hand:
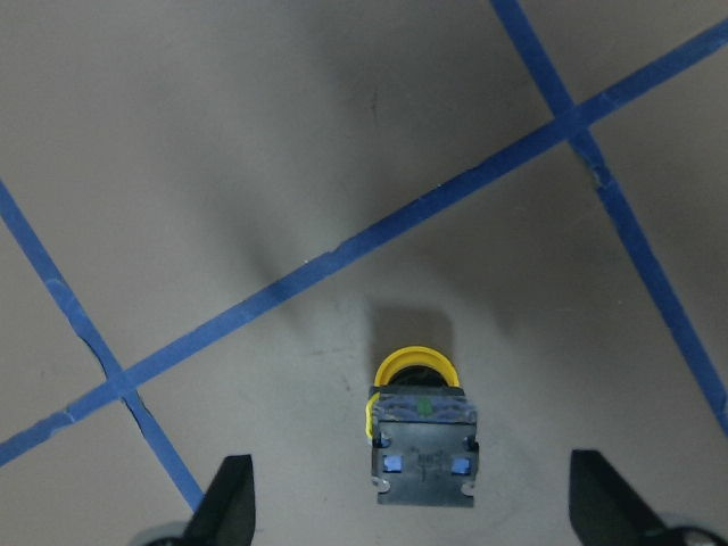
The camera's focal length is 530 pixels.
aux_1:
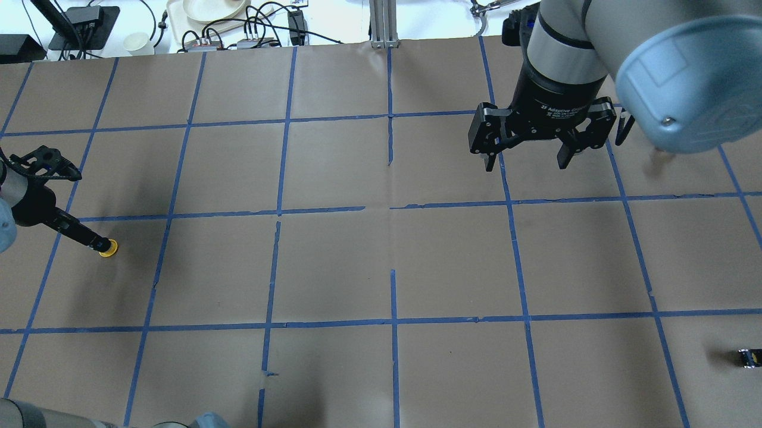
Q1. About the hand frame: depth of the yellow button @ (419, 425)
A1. 17.6 cm

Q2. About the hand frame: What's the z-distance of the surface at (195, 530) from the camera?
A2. 11.1 cm

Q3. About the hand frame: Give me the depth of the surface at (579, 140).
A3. 22.9 cm

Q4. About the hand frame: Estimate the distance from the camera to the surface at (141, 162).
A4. 24.0 cm

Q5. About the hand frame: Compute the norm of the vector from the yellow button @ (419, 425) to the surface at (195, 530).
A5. 8.5 cm

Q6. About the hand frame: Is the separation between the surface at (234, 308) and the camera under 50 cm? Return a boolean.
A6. true

